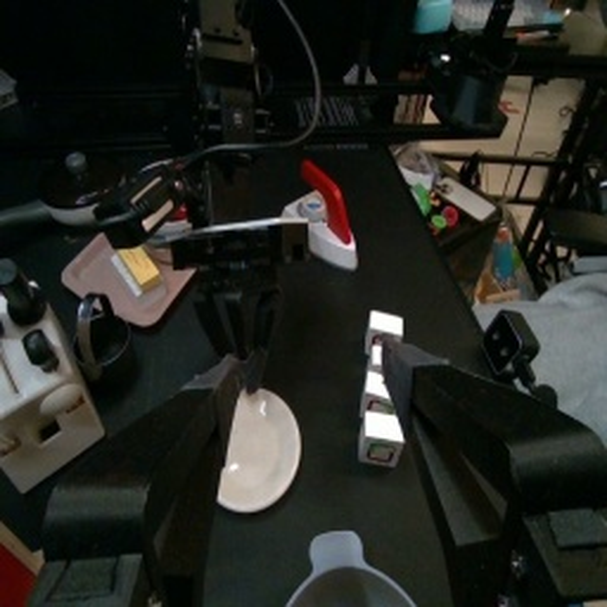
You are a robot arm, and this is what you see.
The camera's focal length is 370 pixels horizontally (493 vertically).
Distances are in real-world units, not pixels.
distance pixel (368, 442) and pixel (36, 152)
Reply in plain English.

25.8 inches

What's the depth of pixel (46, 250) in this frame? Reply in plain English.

19.3 inches or so.

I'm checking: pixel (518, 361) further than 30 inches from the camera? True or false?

False

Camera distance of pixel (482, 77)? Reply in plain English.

Depth: 27.5 inches.

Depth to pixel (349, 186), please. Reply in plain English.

24.1 inches or so.

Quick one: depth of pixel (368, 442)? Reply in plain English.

Its depth is about 12.8 inches.

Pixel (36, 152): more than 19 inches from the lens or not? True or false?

True

